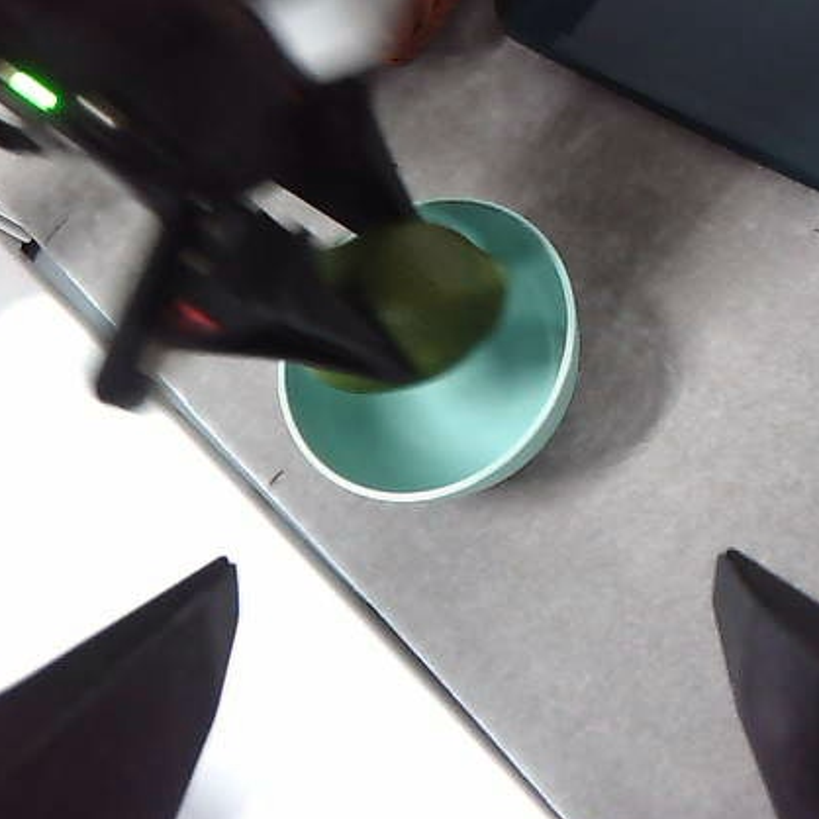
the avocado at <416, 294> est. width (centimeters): 4.9
